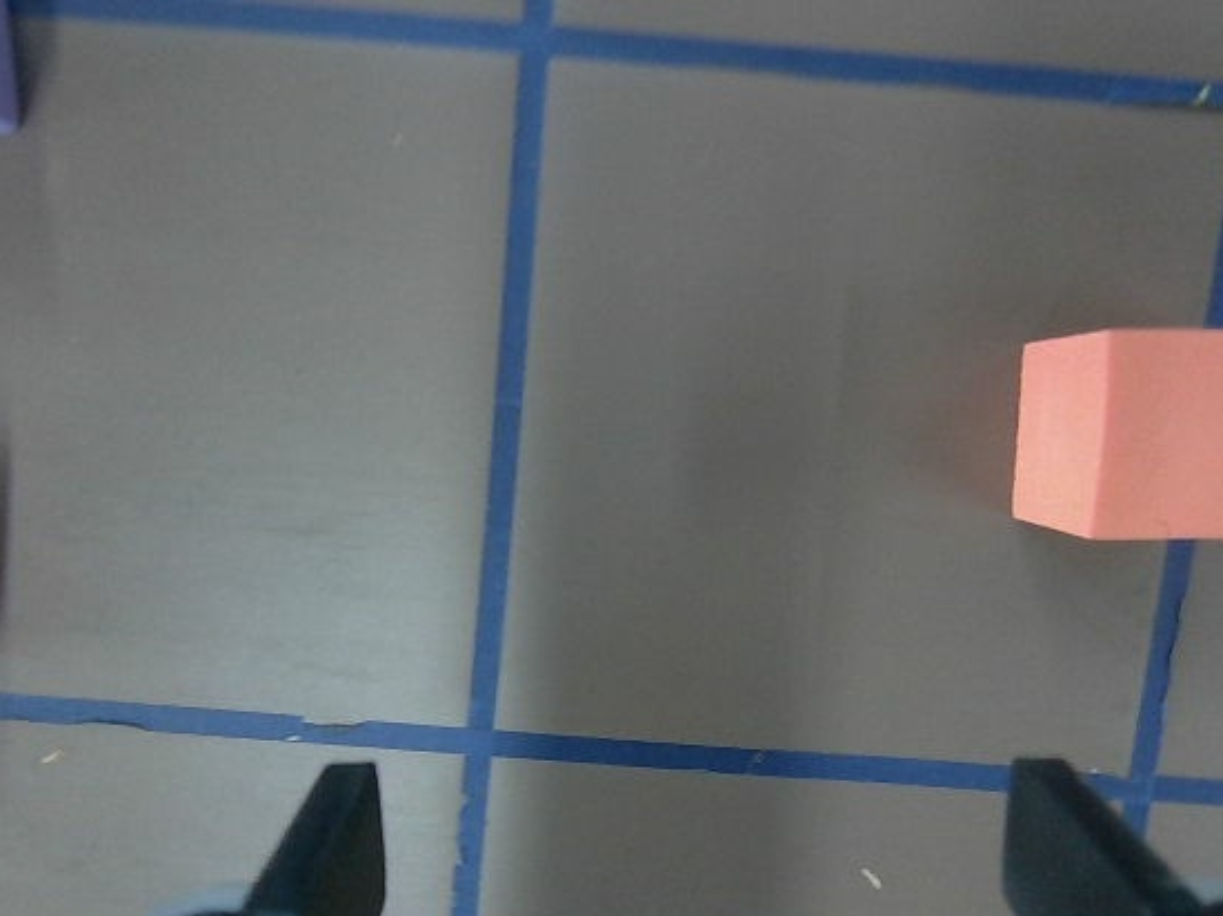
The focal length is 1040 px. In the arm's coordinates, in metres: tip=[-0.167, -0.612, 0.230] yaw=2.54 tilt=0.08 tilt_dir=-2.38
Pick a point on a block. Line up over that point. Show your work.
Block: at (1159, 434)
Spot straight below the gripper: (654, 567)
Offset right in the image ≈ 0.144 m
Offset up in the image ≈ 0.045 m
Image right, in the arm's axes = (cos(yaw), sin(yaw)) = (cos(2.54), sin(2.54)) = (-0.824, 0.566)
Image up, in the arm's axes = (-sin(yaw), cos(yaw)) = (-0.566, -0.824)
Move = offset right × image right + offset up × image up = 0.144 × (-0.824, 0.566) + 0.045 × (-0.566, -0.824) = (-0.144, 0.044) m
New position = tip + move = (-0.167, -0.612) + (-0.144, 0.044) = (-0.311, -0.568) m
Length of the move = √((-0.144)² + 0.044²) = 0.151 m
Lined up to begin with (within 0.02 m)? 0.151 ≥ 0.02, so no
